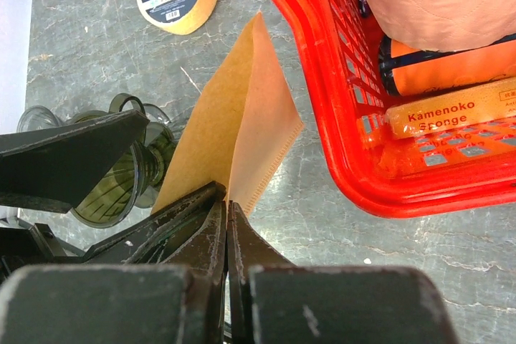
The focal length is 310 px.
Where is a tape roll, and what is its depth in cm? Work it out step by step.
Location: (178, 16)
Edge pixels: (144, 17), (208, 17)
Size in the image = 208 - 144 = 64 px
True size ≈ 8.3 cm
Distance = focal length * true size / size in the image = 310 * 8.3 / 64 = 40.2 cm
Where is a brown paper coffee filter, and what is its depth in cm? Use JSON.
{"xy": [244, 128], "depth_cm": 12.8}
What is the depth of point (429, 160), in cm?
14.2
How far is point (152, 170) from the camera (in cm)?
30.5
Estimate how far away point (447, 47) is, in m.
0.211
